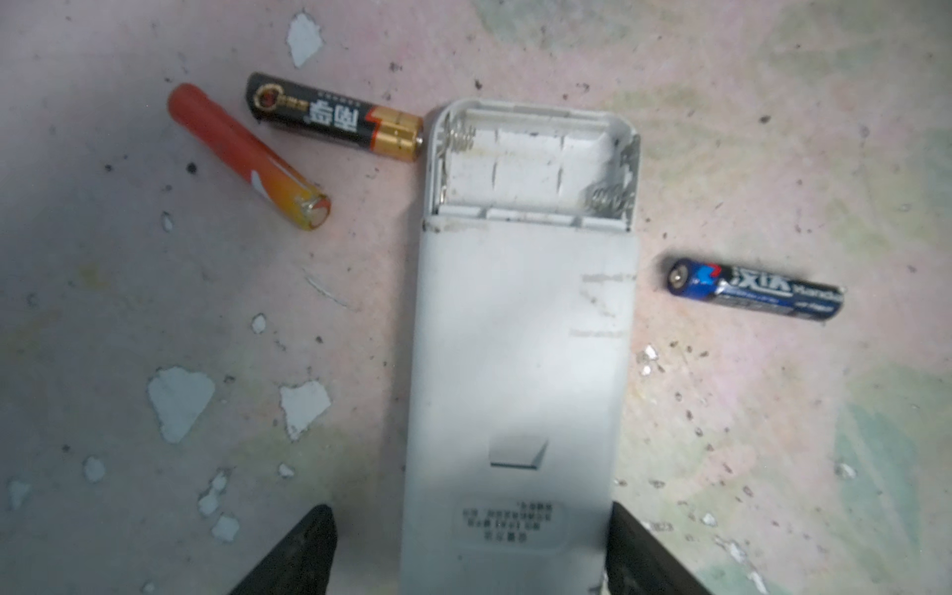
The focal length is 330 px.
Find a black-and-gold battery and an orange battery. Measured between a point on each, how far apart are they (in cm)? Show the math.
Black-and-gold battery: pixel (348, 120), depth ≈ 8.4 cm
Orange battery: pixel (196, 112), depth ≈ 8.4 cm
Difference in the image plane ≈ 3.8 cm
Depth difference = 8.4 - 8.4 = 0.0 cm
Straight-line distance = √(difference in the image plane² + depth difference²) = √(3.8² + 0.0²) = 3.8 cm
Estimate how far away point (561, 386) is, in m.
0.081
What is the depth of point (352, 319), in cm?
9.6
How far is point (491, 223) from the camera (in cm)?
8.0
